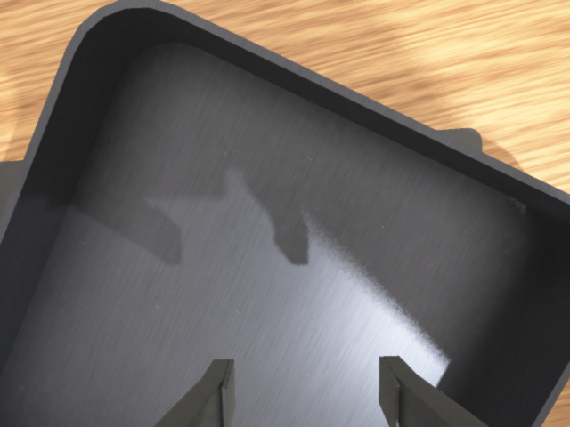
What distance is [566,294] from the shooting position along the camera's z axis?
224 millimetres

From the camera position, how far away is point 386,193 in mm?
247

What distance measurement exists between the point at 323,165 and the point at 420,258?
8.5 cm

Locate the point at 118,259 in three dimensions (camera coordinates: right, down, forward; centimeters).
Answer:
(-10.6, 2.9, 25.3)

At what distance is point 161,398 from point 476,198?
0.241m

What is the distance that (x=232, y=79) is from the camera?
0.786 ft

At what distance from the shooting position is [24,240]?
8.60 inches

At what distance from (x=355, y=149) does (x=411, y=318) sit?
11.4cm

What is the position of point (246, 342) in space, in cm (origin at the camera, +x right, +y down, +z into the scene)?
(-2.5, 8.4, 25.9)

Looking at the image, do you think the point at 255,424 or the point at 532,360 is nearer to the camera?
the point at 532,360

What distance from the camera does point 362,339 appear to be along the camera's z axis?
25.8 centimetres

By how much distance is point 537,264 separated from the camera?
25.1cm

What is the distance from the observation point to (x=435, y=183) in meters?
0.246

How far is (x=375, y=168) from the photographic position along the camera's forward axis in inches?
9.64

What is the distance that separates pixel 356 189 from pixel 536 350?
5.41 inches

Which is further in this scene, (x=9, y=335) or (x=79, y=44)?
(x=9, y=335)

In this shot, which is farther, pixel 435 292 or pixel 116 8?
pixel 435 292

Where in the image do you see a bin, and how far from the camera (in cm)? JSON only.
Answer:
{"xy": [264, 244], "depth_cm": 25.1}
